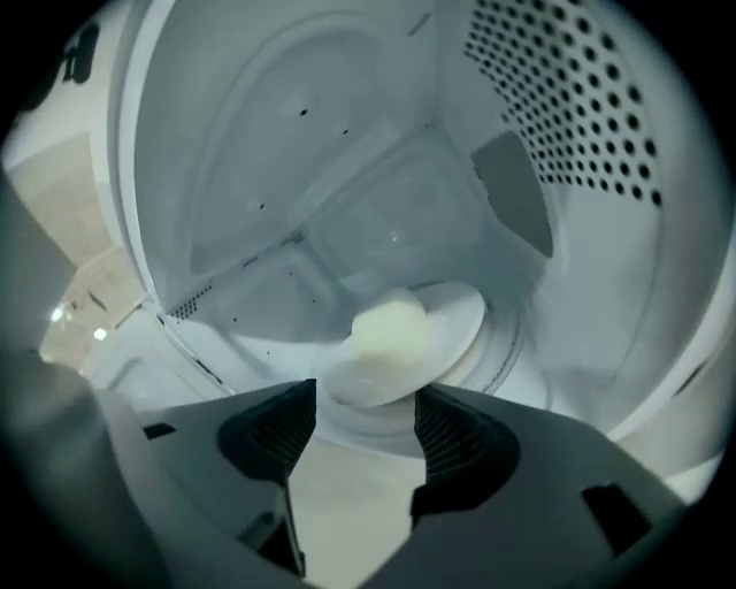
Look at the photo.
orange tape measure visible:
no
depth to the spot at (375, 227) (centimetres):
26.9
